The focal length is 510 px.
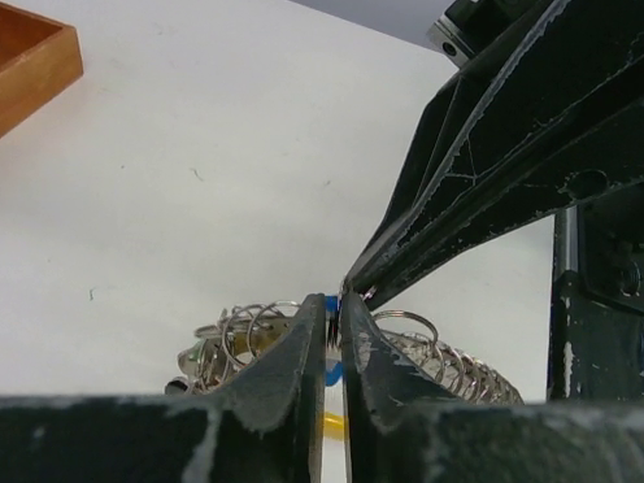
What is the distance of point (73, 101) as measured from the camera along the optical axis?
455 mm

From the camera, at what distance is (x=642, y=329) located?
0.386m

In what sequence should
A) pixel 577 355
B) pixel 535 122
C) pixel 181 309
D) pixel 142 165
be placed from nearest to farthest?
pixel 535 122 → pixel 181 309 → pixel 577 355 → pixel 142 165

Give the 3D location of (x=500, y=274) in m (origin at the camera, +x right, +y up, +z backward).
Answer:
(0.145, -0.027, -0.406)

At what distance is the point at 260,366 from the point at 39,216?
0.337 metres

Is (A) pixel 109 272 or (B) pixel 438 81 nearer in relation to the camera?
(A) pixel 109 272

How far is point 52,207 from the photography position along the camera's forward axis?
374mm

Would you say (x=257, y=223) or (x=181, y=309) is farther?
(x=257, y=223)

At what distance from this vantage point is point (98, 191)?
0.391 metres

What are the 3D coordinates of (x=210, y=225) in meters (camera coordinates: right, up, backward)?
(-0.084, 0.012, -0.388)

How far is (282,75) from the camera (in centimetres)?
54.5

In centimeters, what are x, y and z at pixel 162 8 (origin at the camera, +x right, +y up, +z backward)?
(-18.7, 27.4, -59.7)

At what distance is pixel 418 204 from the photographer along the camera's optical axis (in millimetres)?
143

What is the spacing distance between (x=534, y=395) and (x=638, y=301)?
138 millimetres

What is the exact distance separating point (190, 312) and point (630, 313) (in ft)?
1.114

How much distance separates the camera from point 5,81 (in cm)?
39.4

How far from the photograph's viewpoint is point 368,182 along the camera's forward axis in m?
0.453

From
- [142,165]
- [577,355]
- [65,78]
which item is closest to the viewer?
[577,355]

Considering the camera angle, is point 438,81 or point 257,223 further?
point 438,81

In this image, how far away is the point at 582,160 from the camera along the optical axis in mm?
116

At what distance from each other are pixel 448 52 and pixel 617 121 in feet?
0.266

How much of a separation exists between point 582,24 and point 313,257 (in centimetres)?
29.8

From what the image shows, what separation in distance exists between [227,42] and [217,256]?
0.311 meters
